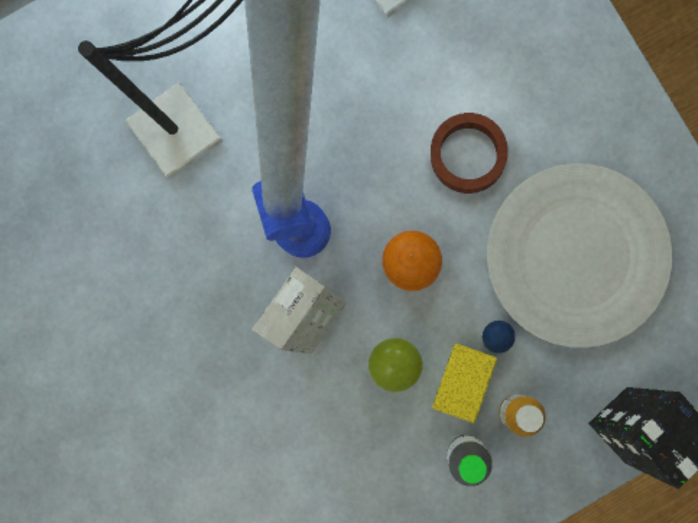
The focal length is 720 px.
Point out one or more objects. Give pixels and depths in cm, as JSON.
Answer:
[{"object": "ball", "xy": [499, 337], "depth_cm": 88.5}, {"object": "sponge", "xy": [464, 383], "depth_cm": 89.2}, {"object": "plate", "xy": [580, 254], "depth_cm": 92.6}, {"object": "box", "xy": [299, 314], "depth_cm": 76.6}]

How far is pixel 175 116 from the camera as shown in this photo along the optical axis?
1005 millimetres

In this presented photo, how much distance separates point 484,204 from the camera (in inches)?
37.61

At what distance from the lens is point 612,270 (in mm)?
918

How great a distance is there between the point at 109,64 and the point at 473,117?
0.435 metres

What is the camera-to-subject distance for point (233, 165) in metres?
1.002

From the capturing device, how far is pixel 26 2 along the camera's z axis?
1.114 ft

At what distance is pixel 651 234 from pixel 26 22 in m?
0.886

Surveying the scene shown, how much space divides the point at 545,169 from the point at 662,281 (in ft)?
0.697

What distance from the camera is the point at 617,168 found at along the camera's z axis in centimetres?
94.2

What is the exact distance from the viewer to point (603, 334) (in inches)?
35.32

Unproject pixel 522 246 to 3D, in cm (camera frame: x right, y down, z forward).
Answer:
(23.1, -2.1, 93.5)

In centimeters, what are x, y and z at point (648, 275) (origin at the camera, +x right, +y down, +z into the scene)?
(39.4, 1.6, 90.5)

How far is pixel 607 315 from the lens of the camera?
35.61 inches
